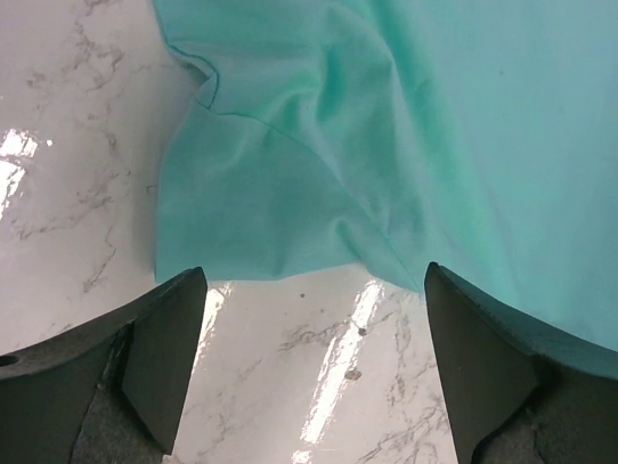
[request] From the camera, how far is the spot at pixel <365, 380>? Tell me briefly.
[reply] Roughly 10.0 in from the viewpoint.
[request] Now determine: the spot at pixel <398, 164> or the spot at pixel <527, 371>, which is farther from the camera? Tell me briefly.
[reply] The spot at pixel <398, 164> is deeper.
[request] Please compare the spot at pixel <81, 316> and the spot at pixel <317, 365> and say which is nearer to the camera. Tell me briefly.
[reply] Looks like the spot at pixel <81, 316>.
